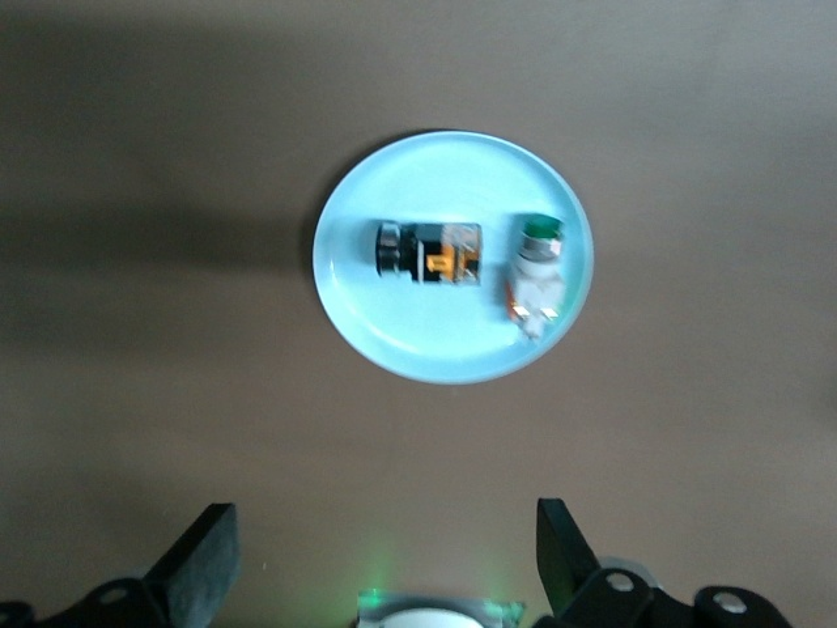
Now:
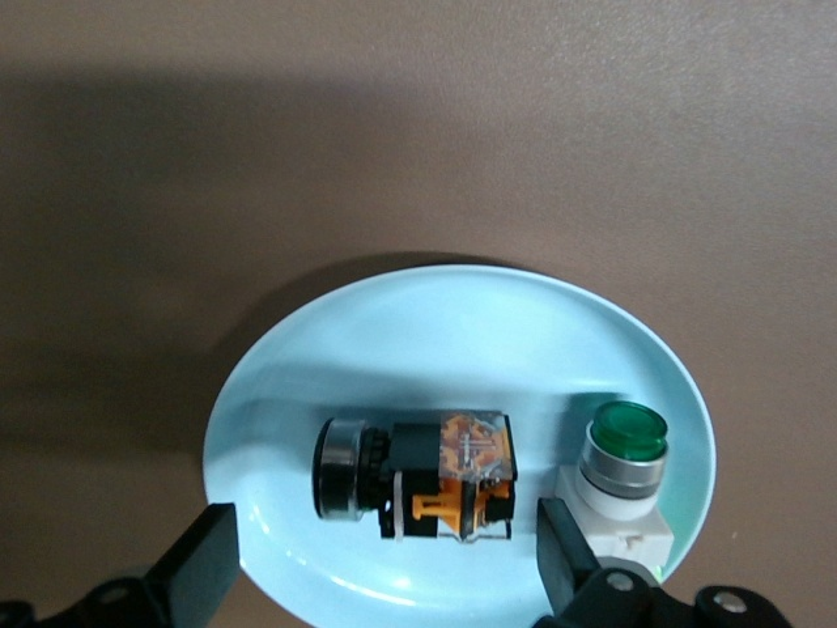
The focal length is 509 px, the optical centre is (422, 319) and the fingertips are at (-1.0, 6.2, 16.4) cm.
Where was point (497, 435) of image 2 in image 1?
[474, 233]
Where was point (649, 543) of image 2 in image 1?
[553, 289]
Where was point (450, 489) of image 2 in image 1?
[447, 254]
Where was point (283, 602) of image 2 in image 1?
[348, 337]
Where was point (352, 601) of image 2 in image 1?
[384, 345]
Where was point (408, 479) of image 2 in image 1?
[426, 247]
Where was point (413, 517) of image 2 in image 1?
[429, 270]
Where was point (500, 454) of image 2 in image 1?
[474, 240]
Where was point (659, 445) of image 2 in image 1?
[557, 233]
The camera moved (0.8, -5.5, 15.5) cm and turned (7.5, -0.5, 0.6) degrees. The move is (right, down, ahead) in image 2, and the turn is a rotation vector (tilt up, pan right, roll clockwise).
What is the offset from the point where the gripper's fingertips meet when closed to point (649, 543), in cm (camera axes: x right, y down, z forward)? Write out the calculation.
Same point in image 1: (553, 289)
Lens distortion: small
With the camera's turn undone = (553, 289) rotated by (-7.5, 0.5, -0.6) degrees = (558, 354)
Shift in y = 354 − 543 = -189 px
Pixels from centre = 354 − 319 = 35 px
Depth = (focal length × move down − pixels from centre × move ahead) / shift = (509 × (-5.5) − 35 × 15.5) / (-189) = (-2799.5 − 542.5) / (-189) = -3342 / (-189) = 17.7 cm
Right of the camera ≈ 8.0 cm
Down from the camera ≈ 7.9 cm
From the fingertips = (right, down, depth) − fingertips = (8.0, 7.9, 17.7) − (-1.0, 6.2, 16.4) = (9.0, 1.7, 1.3) cm
Between the fingers? no
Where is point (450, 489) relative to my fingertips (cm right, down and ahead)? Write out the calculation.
Same point in image 1: (447, 254)
Lens distortion: small
With the camera's turn undone = (447, 254) rotated by (-7.5, 0.5, -0.6) degrees = (451, 321)
Shift in y = 321 − 489 = -168 px
Pixels from centre = 321 − 319 = 2 px
Depth = (focal length × move down − pixels from centre × move ahead) / shift = (509 × (-5.5) − 2 × 15.5) / (-168) = (-2799.5 − 31) / (-168) = -2830.5 / (-168) = 16.8 cm
Right of the camera = (x − centre x) × depth / focal length = (450 − 422) × 16.8 / 509 = 0.9 cm
Down from the camera = (y − centre y) × depth / focal length = (489 − 319) × 16.8 / 509 = 5.6 cm
From the fingertips = (right, down, depth) − fingertips = (0.9, 5.6, 16.8) − (-1.0, 6.2, 16.4) = (1.9, -0.6, 0.4) cm
Between the fingers? yes
